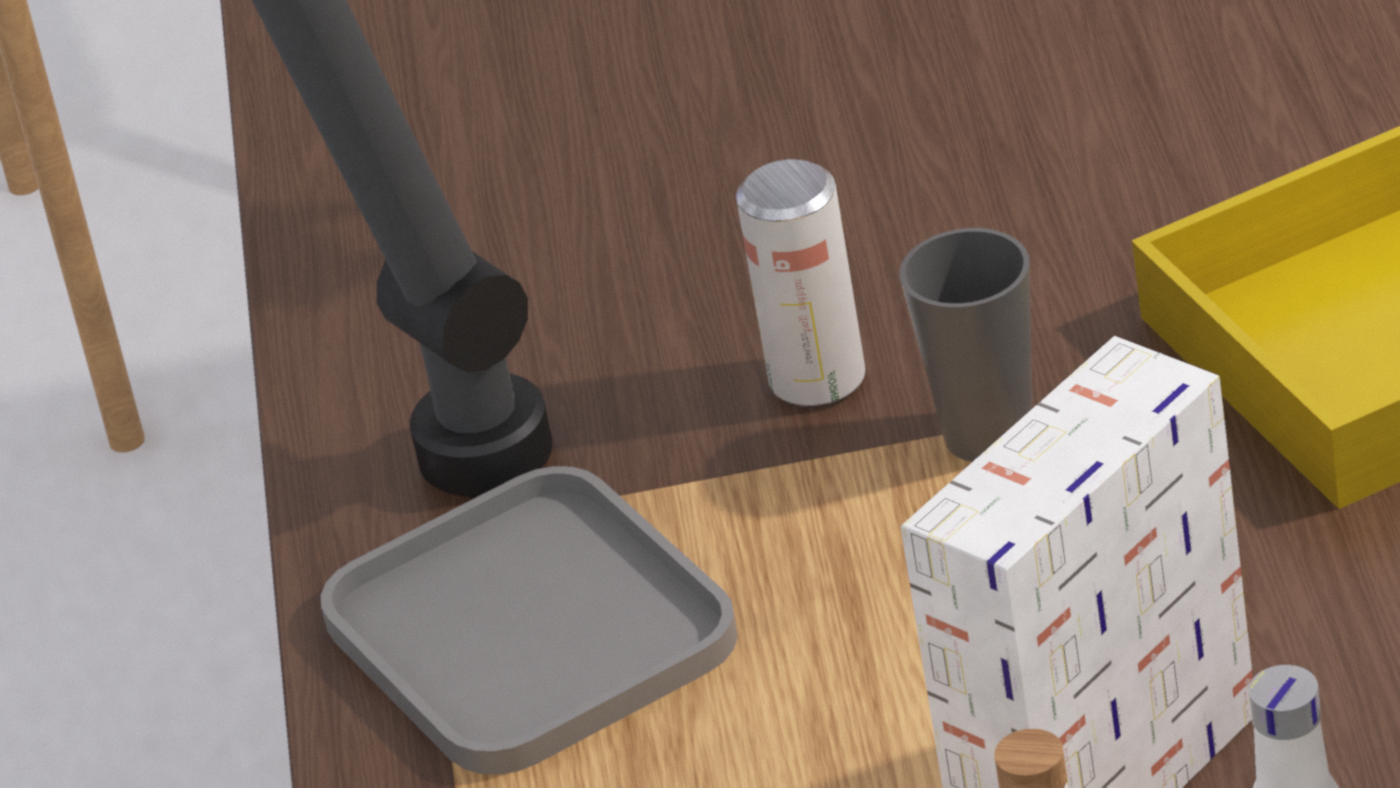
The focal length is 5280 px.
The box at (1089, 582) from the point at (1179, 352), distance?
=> 0.42 m
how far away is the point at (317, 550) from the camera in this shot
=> 2.84 m
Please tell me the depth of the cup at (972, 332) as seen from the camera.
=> 2.75 m
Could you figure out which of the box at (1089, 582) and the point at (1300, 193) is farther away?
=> The point at (1300, 193)
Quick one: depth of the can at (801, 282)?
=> 2.82 m
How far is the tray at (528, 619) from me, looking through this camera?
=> 2.76 m
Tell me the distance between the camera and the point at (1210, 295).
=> 2.89 m
